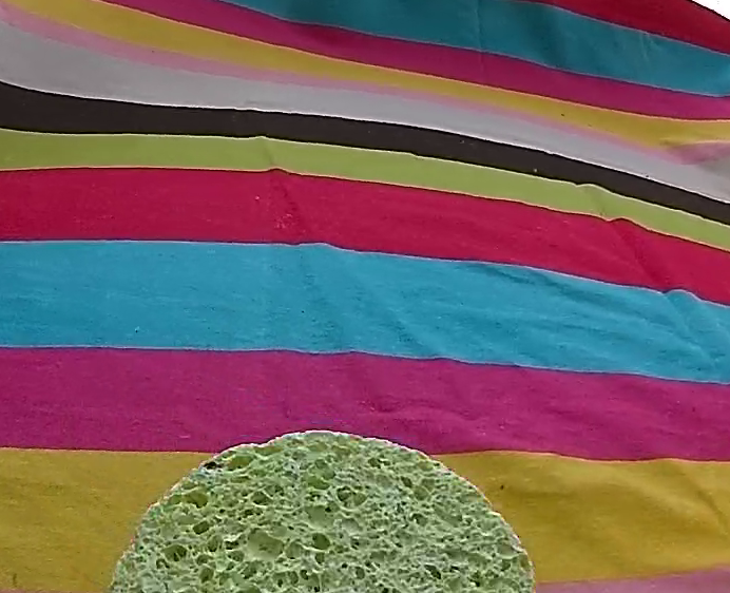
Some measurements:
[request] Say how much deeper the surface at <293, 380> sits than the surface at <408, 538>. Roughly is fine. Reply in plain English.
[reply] The surface at <293, 380> sits deeper in the scene than the surface at <408, 538>, by 0.09 meters.
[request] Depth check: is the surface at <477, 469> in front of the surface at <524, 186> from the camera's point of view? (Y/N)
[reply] Y
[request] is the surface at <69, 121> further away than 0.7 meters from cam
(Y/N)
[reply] N
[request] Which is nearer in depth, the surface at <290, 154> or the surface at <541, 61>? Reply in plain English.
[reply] In this photo, of the surface at <290, 154> and the surface at <541, 61>, the one closer to the camera is the surface at <290, 154>.
